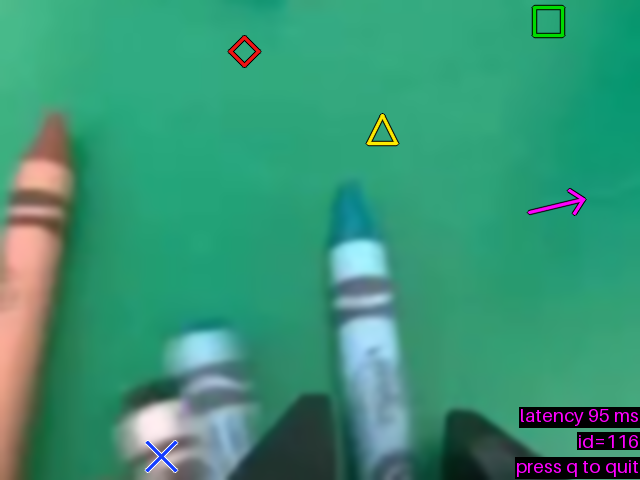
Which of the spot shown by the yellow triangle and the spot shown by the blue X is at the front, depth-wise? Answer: the spot shown by the blue X
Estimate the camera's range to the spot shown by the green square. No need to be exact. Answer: 15 cm
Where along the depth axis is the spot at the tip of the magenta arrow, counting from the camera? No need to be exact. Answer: 14 cm
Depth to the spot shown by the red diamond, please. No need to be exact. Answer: 15 cm
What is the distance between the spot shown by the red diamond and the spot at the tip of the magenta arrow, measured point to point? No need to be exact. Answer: 7 cm
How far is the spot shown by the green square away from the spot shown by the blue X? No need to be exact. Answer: 11 cm
